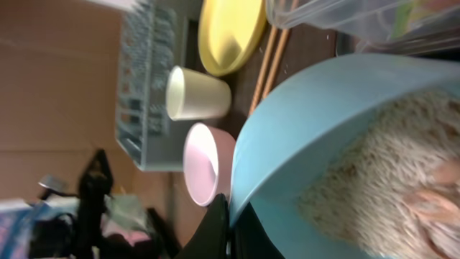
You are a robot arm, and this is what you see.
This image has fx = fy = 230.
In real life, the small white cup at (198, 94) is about 10.4 cm long.
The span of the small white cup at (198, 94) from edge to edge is 6.8 cm.
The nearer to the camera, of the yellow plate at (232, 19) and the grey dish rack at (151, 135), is the yellow plate.
